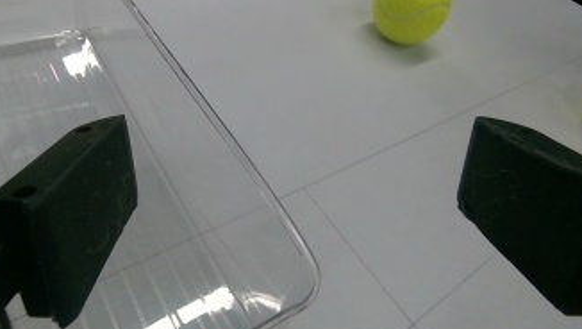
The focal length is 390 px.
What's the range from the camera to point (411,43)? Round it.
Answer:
Approximately 14 inches.
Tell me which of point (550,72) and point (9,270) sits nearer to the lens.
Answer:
Point (9,270).
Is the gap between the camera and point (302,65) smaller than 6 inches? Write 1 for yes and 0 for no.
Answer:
0
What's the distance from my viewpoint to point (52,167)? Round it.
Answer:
Approximately 3 inches.
